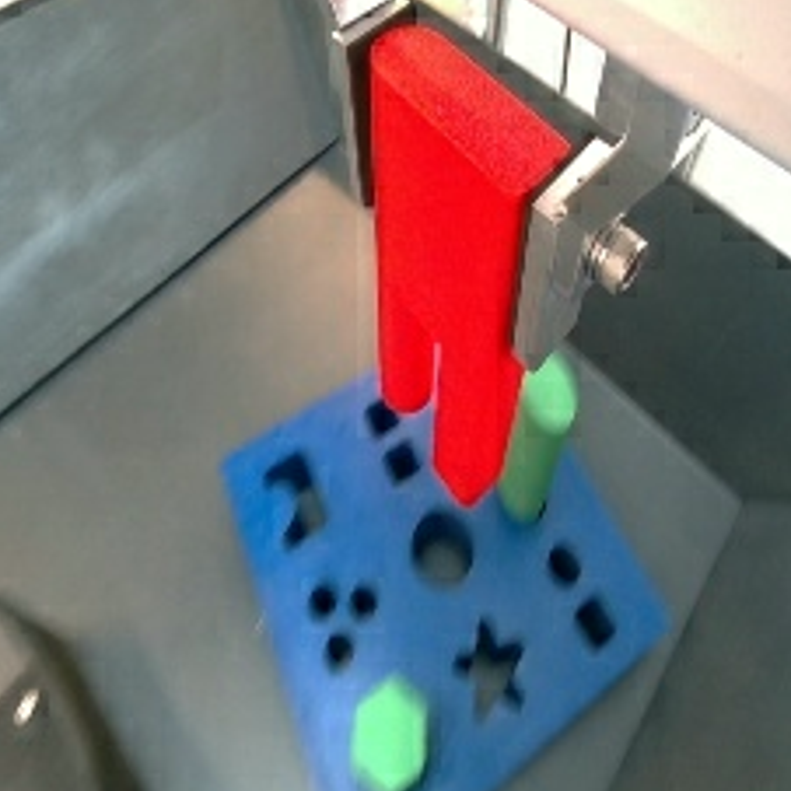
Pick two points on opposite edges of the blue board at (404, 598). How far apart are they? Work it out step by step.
Real span ≈ 22.8 cm
Edge pixels: (280, 670), (593, 491)
Span in the image = sqrt((593 - 280)^2 + (670 - 491)^2) = 361 px
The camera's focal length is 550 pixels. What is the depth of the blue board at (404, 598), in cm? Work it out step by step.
Depth = focal length * real span / span in the image = 550 * 22.8 / 361 = 34.7 cm
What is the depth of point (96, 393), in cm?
47.5
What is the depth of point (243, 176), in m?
0.56
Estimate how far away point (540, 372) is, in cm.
31.2
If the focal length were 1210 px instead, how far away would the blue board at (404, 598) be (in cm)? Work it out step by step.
Depth = focal length * real span / span in the image = 1210 * 22.8 / 361 = 76.4 cm
